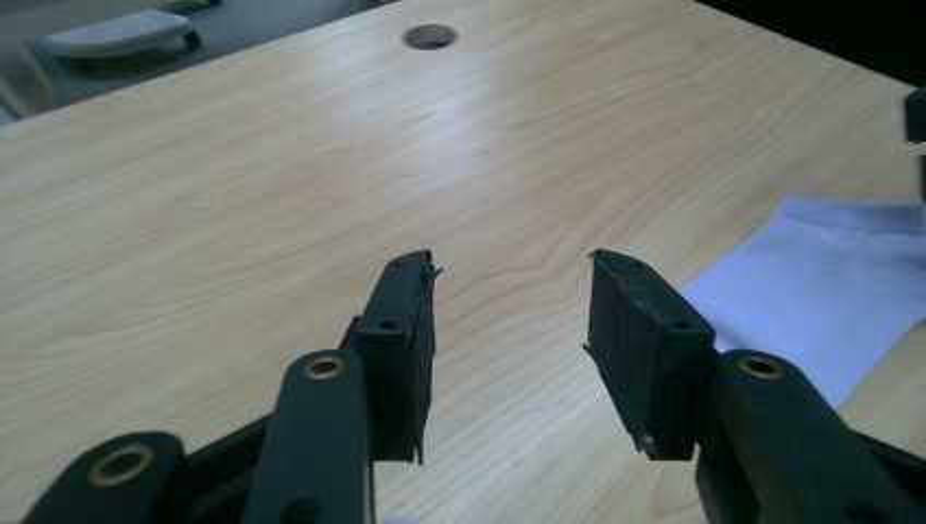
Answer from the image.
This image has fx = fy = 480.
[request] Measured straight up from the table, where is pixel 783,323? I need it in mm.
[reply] 0
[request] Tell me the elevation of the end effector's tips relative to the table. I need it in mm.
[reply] 114
